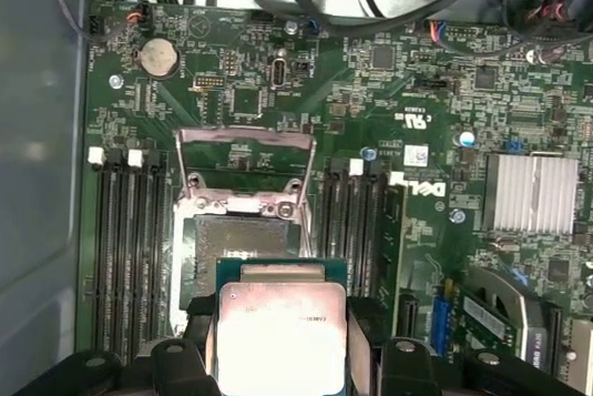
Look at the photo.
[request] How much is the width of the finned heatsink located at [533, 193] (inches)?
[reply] 1.9
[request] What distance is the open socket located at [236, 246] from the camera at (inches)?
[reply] 9.6
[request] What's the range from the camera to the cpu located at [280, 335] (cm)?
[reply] 14.1
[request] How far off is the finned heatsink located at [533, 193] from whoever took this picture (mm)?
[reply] 236
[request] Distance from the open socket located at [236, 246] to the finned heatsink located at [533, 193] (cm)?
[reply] 16.5
